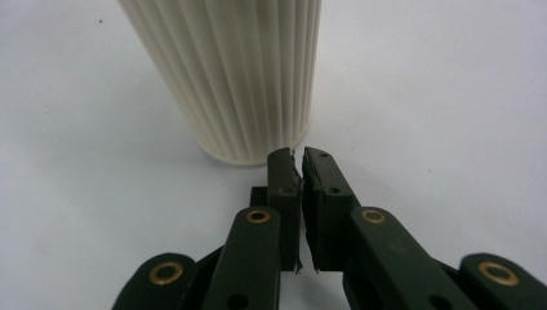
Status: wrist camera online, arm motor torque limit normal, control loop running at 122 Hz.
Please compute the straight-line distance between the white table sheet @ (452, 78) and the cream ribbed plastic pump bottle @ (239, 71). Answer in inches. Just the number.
4.6

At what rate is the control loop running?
122 Hz

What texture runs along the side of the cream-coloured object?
lengthwise ridges

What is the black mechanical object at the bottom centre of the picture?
a gripper with two fingers

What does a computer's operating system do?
It manages the hardware and lets other programs run.

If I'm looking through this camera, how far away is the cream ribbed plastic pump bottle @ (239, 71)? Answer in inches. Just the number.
3.0

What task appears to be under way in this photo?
reaching toward a cream object

